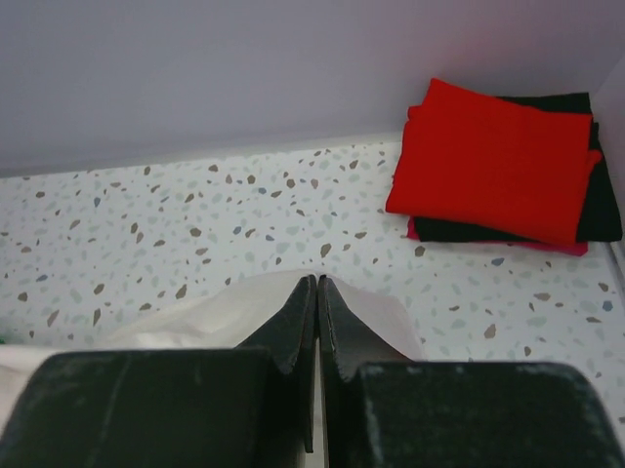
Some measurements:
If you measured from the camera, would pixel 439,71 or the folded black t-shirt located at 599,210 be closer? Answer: The closer one is the folded black t-shirt located at 599,210.
